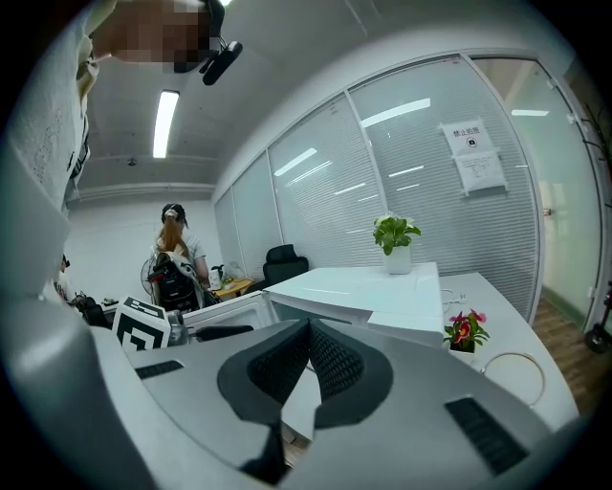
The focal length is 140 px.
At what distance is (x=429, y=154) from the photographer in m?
0.693

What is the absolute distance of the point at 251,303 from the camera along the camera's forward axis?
405 millimetres

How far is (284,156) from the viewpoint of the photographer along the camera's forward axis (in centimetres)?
149.4

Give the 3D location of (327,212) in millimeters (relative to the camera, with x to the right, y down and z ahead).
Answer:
(177, -292, 1266)

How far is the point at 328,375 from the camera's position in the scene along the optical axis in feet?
0.237

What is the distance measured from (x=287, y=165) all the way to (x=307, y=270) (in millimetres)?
1171

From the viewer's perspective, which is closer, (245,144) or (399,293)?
(399,293)

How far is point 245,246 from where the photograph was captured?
2297mm

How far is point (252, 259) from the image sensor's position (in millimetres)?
2195

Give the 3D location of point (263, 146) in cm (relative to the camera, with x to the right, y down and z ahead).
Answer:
(-59.7, -133.0, 168.2)

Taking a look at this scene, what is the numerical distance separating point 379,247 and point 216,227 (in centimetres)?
352.6

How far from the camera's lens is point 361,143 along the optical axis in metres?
0.968

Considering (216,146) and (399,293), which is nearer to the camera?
(399,293)

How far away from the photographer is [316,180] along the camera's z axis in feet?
4.223

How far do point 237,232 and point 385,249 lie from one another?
256.1 cm

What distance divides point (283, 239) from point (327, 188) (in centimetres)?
77.9

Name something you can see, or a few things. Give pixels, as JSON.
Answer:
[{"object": "person", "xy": [172, 254]}]

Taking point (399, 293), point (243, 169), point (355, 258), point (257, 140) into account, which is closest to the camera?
point (399, 293)
